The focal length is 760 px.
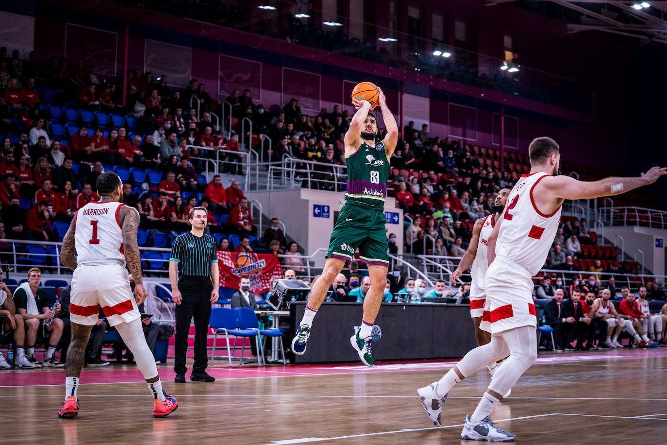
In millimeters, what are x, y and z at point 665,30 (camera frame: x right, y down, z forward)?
(14233, -8236, 32719)

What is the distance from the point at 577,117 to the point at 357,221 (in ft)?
97.3

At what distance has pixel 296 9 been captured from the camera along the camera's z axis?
24.8 meters

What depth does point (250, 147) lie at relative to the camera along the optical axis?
2248 centimetres

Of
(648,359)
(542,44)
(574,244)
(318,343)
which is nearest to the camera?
(318,343)

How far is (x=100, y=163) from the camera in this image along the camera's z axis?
1734 cm

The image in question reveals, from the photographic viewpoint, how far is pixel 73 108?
65.5ft

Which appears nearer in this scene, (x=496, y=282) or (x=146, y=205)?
(x=496, y=282)

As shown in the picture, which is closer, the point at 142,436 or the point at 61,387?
the point at 142,436

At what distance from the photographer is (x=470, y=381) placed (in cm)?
1088

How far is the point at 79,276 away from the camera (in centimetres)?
665

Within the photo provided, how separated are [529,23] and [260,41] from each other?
51.9 ft

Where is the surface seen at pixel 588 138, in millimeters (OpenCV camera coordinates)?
(12668, -4158, 37875)

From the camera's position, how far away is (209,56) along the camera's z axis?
26438 millimetres

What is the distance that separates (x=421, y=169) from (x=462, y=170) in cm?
188

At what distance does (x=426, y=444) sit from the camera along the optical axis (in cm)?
536

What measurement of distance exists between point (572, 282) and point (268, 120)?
1134cm

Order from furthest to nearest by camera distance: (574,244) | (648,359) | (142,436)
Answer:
(574,244), (648,359), (142,436)

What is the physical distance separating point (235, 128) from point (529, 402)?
17.6 meters

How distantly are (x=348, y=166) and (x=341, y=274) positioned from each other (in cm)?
896

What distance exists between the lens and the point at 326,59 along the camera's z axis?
1043 inches

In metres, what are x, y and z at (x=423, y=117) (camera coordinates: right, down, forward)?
(3.83, -4.49, 32.59)

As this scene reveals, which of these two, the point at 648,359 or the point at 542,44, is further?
the point at 542,44
